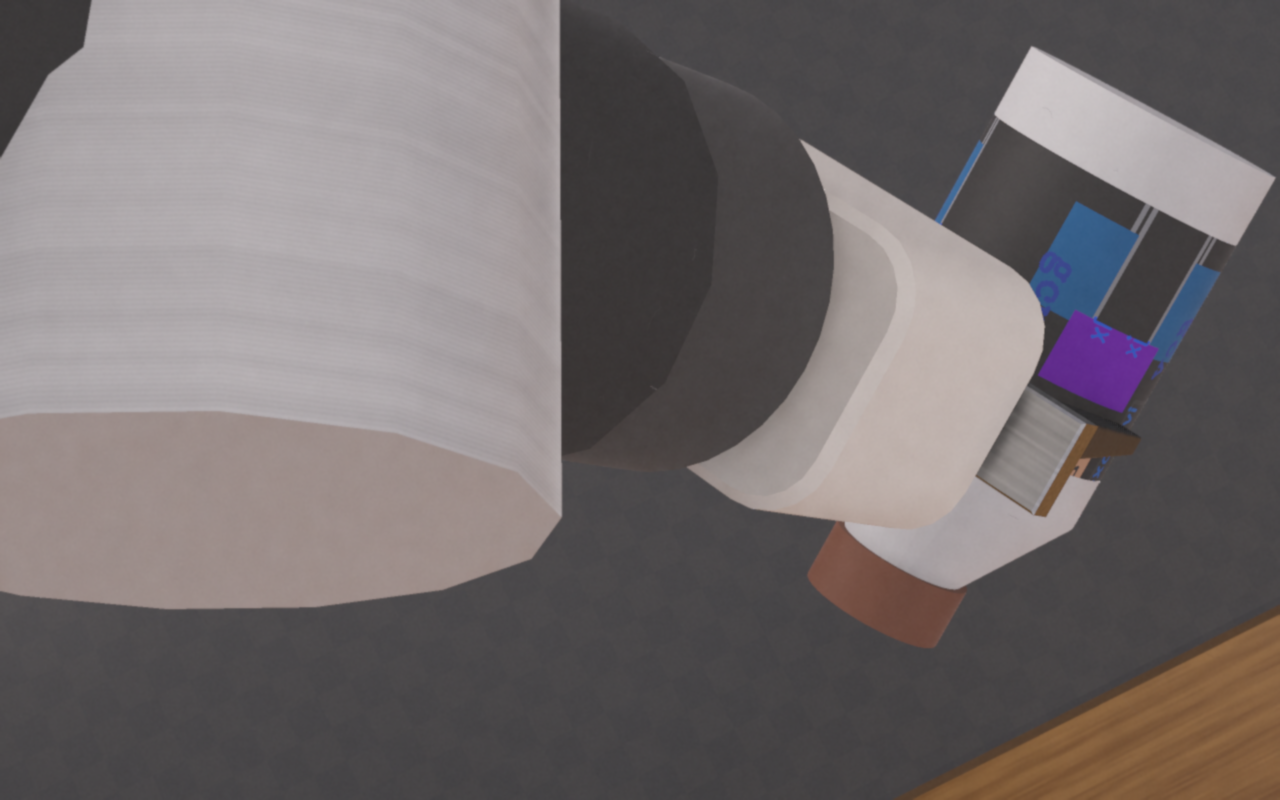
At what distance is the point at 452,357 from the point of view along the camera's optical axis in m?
0.317

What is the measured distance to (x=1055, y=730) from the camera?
5.705 feet

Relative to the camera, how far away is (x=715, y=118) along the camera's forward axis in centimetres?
41.1

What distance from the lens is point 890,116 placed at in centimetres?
87.7

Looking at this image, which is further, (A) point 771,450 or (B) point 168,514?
(A) point 771,450

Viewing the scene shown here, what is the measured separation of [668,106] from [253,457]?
10.3cm

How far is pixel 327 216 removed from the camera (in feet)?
1.019

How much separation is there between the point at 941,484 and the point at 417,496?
0.497 feet

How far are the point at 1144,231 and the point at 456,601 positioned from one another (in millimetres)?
353

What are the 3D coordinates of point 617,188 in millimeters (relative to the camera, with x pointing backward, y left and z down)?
(-374, 3, -29)

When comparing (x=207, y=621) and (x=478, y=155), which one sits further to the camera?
(x=207, y=621)

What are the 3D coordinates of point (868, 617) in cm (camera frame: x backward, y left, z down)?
(-55.1, -4.6, 4.3)

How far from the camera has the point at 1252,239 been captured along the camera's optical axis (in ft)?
2.839

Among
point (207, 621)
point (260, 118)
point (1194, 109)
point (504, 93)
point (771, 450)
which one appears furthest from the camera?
point (1194, 109)

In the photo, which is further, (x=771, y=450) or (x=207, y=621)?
(x=207, y=621)

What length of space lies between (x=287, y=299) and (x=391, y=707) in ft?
1.718

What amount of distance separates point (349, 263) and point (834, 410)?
0.136 m

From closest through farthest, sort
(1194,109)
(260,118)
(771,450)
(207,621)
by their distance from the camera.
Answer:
1. (260,118)
2. (771,450)
3. (207,621)
4. (1194,109)

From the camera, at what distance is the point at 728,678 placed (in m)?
0.821

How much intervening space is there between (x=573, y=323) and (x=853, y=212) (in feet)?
0.248

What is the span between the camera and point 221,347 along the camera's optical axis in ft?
0.985

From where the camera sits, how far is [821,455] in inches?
16.93

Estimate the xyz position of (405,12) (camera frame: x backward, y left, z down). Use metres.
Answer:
(-0.323, 0.027, -0.045)
